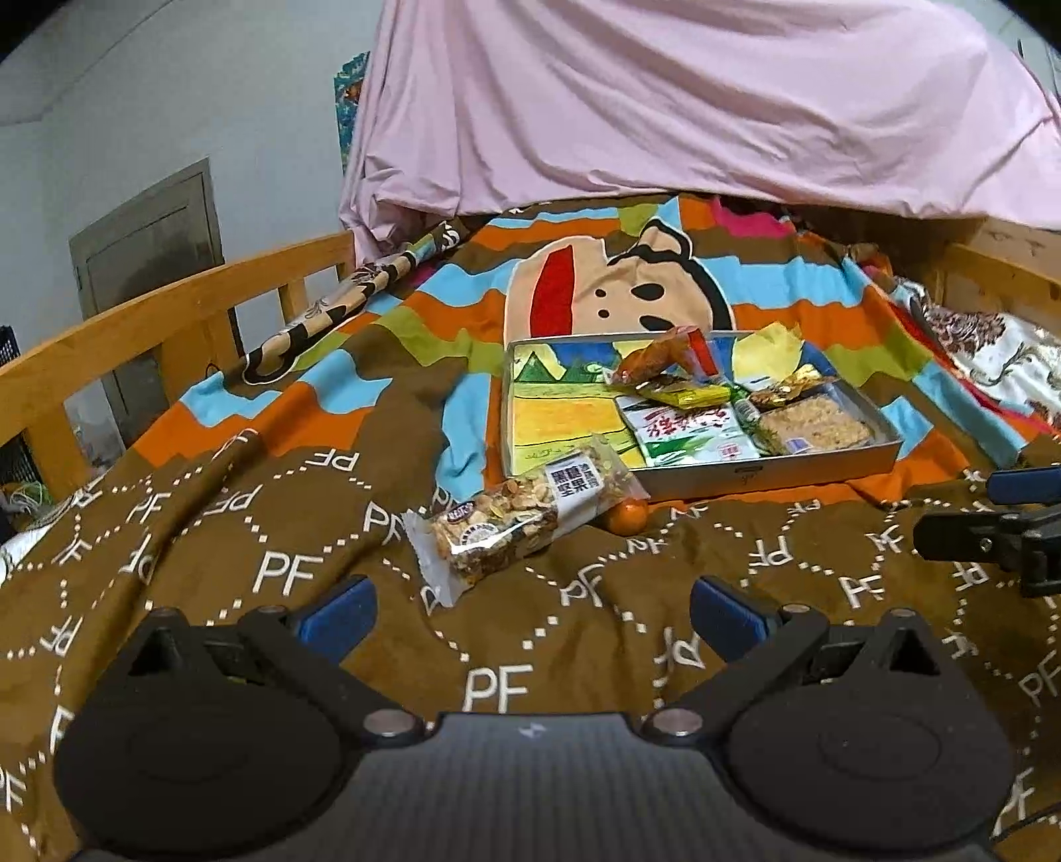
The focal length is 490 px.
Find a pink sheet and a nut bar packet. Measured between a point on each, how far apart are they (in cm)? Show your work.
Pink sheet: at (664, 100), depth ≈ 67.9 cm
Nut bar packet: at (524, 514), depth ≈ 28.4 cm
Difference across the image ≈ 71.3 cm
Depth difference = 67.9 - 28.4 = 39.5 cm
Total distance = √(difference across the image² + depth difference²) = √(71.3² + 39.5²) = 81.5 cm
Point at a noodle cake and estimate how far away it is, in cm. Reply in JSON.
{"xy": [813, 425], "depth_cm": 39.0}
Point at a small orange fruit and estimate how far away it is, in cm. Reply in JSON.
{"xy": [627, 516], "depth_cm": 32.7}
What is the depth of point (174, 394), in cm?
42.7
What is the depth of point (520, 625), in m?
0.24
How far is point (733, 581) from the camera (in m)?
0.27
